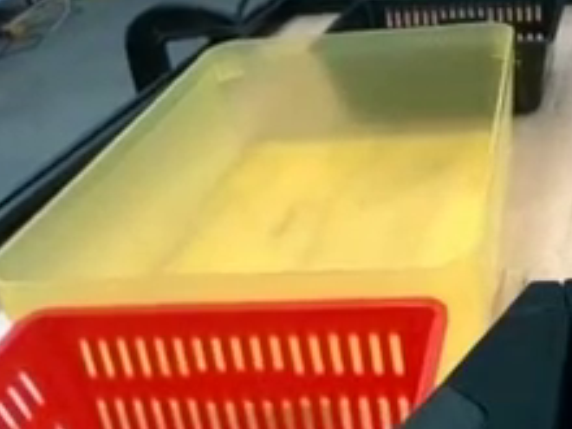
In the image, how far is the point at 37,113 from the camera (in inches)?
124.89

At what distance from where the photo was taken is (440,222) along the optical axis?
1.396 ft

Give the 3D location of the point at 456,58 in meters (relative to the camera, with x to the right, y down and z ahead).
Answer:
(0.100, -0.092, 0.488)

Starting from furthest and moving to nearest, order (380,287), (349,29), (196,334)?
(349,29)
(196,334)
(380,287)

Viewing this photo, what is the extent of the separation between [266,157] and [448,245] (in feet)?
0.538

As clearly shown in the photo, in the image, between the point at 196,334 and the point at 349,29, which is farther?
the point at 349,29

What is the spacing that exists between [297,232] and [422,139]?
11.0cm

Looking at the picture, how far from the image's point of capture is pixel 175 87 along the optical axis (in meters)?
0.488

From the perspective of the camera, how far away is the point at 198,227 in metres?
0.473

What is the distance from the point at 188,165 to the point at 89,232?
0.098 m

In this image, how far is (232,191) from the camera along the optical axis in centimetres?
50.3

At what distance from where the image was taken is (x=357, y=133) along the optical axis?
0.532m

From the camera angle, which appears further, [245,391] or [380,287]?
[245,391]

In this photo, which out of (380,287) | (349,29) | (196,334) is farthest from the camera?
(349,29)

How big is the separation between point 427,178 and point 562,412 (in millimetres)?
404

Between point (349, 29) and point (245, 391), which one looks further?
point (349, 29)

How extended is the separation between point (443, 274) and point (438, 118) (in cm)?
24.7

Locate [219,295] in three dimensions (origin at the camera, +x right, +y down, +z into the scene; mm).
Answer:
(-21, 27, 303)

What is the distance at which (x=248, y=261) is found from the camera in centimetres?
43.4

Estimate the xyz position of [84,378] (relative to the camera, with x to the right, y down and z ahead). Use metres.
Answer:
(-0.068, 0.057, 0.324)

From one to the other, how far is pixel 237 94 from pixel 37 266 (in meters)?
0.214

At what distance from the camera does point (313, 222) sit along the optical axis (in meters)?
0.454

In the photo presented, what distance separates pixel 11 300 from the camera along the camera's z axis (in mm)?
329
